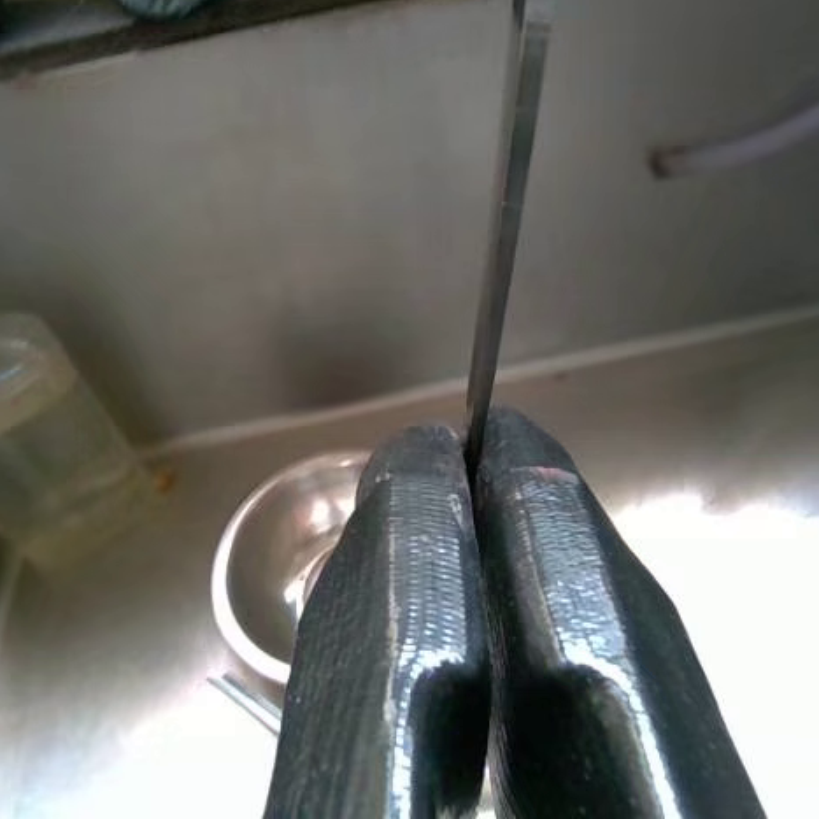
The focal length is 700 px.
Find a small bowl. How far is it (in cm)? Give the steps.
Position in the image: (281, 537)
Endpoints: (236, 654), (312, 457)
Span in pixels = √((312 − 236)² + (654 − 457)²) = 211 px
Real span ≈ 9.9 cm
Distance = focal length × real span ÷ span in pixels = 700 × 9.9 ÷ 211 = 32.8 cm
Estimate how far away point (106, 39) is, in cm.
26.3
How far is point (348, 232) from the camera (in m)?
0.338
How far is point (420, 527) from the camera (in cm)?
6.7
